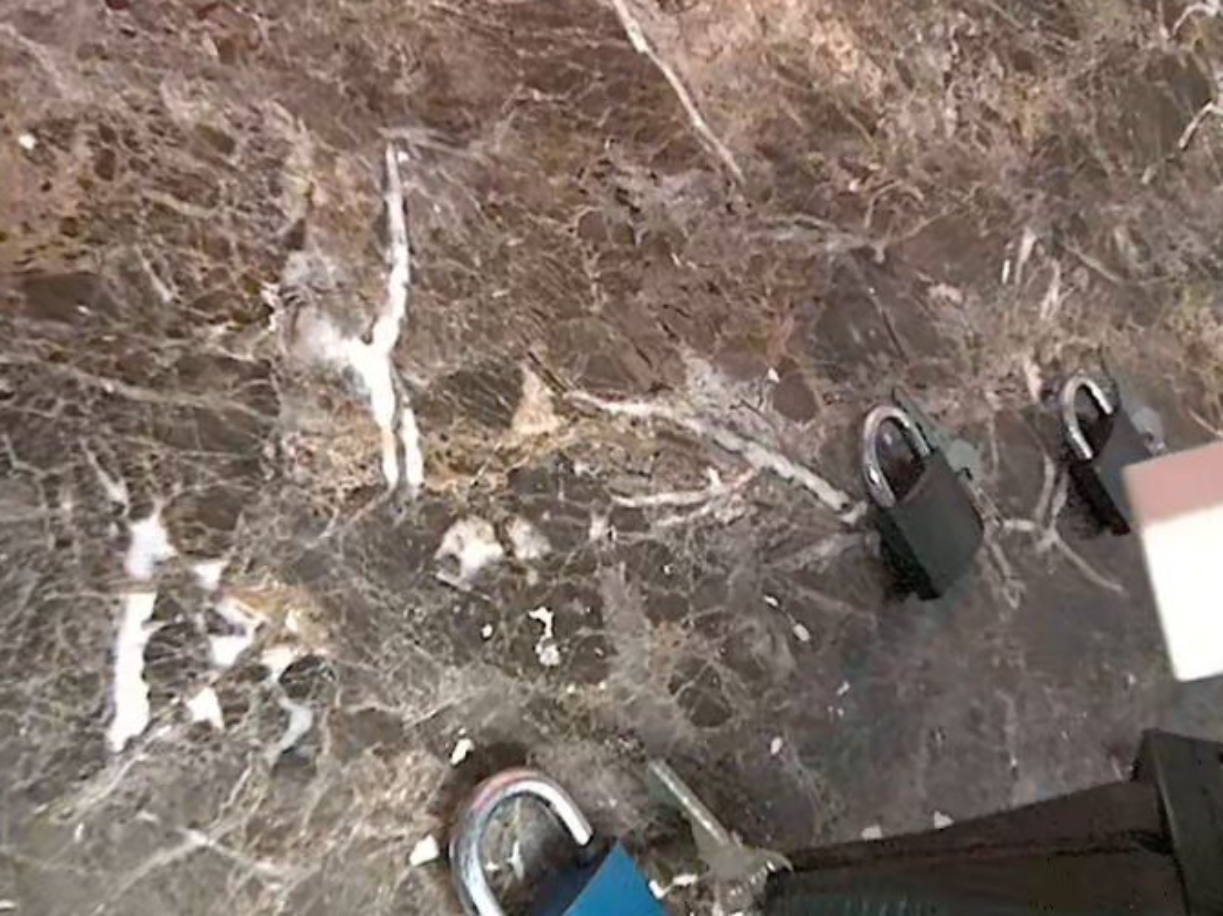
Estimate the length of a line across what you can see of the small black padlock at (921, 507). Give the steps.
True size ≈ 5.3 cm
Edge pixels: (888, 405), (950, 592)
Apparent size = √((950 - 888)² + (592 - 405)²) = 197 px
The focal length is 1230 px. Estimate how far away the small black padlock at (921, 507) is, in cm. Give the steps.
Distance = focal length · true size / apparent size = 1230 · 5.3 / 197 = 33.1 cm
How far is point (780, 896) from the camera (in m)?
0.253
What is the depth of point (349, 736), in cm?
24.1
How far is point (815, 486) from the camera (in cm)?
33.5
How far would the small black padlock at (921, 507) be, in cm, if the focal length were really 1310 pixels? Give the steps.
Distance = focal length · true size / apparent size = 1310 · 5.3 / 197 = 35.2 cm
